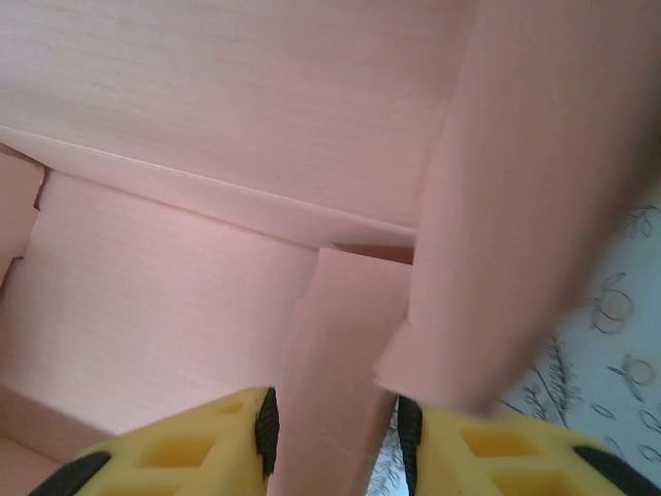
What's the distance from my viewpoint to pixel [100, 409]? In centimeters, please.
14
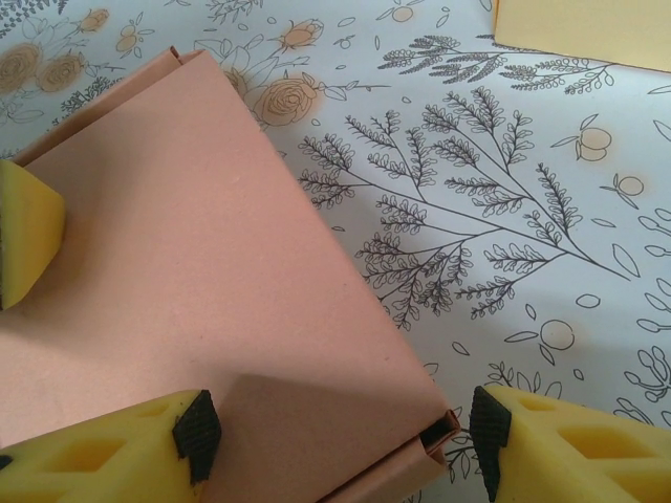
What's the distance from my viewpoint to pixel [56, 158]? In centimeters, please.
14
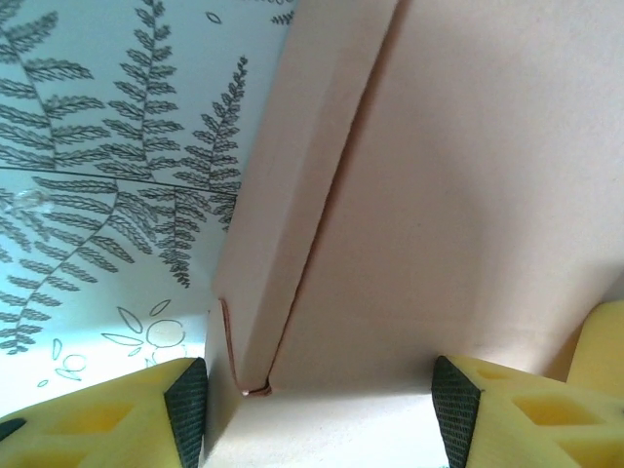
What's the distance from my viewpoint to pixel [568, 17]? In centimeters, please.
7
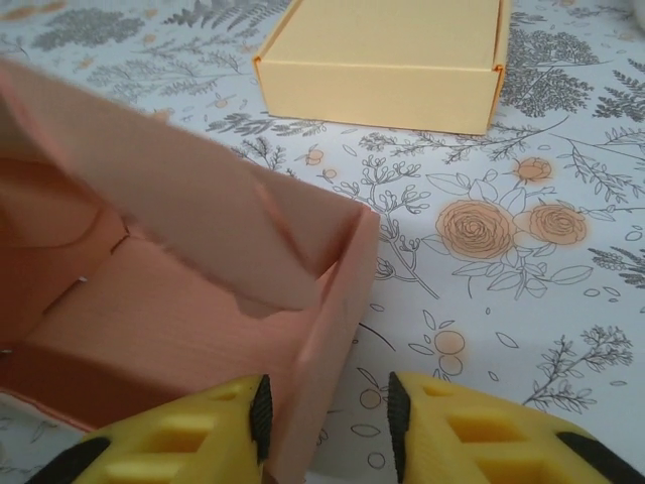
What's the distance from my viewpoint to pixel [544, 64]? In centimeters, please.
28
